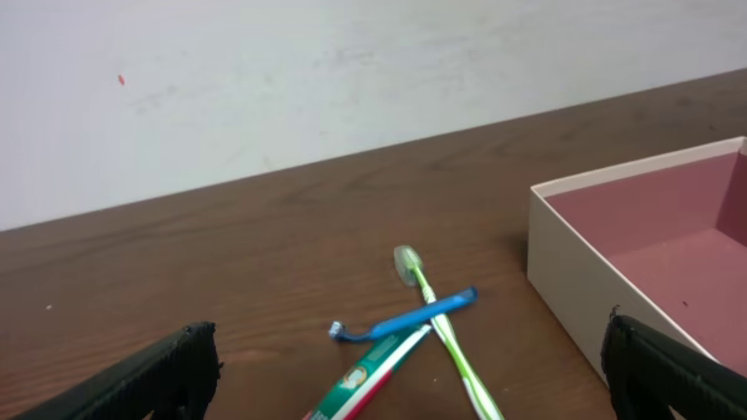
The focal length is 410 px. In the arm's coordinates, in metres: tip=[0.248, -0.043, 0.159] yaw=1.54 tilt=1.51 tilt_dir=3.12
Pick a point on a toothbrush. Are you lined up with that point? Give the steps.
Toothbrush: pixel (458, 300)
Going straight down, the gripper lands: below the image
Error right in the image ≈ 0.027 m
Error up in the image ≈ 0.168 m
Image right, in the arm's axes = (cos(yaw), sin(yaw)) = (cos(1.54), sin(1.54)) = (0.031, 1.000)
Image up, in the arm's axes = (-sin(yaw), cos(yaw)) = (-1.000, 0.031)
Move = error right × image right + error up × image up = 0.027 × (0.031, 1.000) + 0.168 × (-1.000, 0.031) = (-0.167, 0.032) m
Target = tip + move = (0.248, -0.043) + (-0.167, 0.032) = (0.081, -0.011) m
Distance to move = √((-0.167)² + 0.032²) = 0.170 m
Lined up (within 0.02 m)? 0.170 ≥ 0.02, so no
